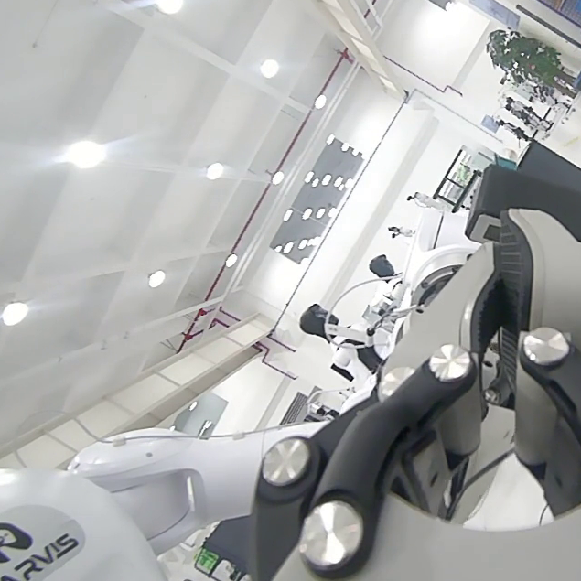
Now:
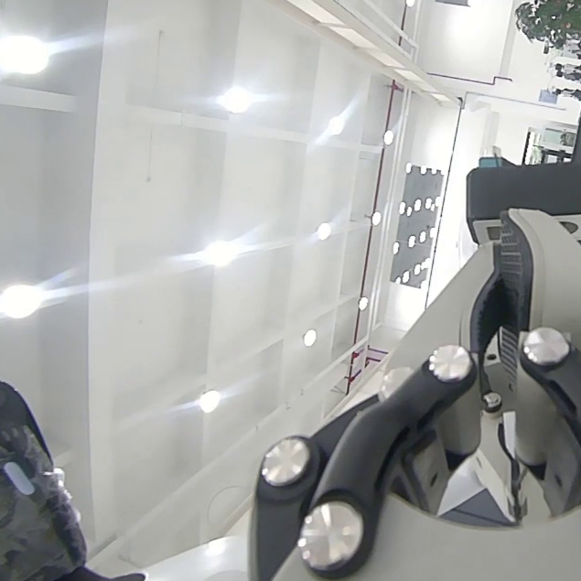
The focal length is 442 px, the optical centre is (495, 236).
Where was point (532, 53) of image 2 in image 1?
[489, 78]
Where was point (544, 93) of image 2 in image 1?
[488, 119]
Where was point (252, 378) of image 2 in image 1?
[77, 304]
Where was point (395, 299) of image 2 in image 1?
[268, 267]
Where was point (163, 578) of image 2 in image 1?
out of view
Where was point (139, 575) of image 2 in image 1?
out of view
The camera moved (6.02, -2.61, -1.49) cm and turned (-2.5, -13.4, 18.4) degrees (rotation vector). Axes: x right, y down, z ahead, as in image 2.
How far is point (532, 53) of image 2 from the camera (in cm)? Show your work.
Match in image 1: (489, 78)
Lens distortion: small
With the camera's turn undone = (489, 78) rotated by (2.5, 13.4, -18.4) degrees = (538, 48)
Disparity in x = 538 - 532 = 6 px, too small to triangulate
Depth: about 603.9 cm
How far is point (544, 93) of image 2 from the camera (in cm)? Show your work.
Match in image 1: (488, 119)
Lens distortion: small
With the camera's turn undone = (488, 119) rotated by (2.5, 13.4, -18.4) degrees = (550, 88)
Disparity in x = 550 - 544 = 6 px, too small to triangulate
Depth: about 616.7 cm
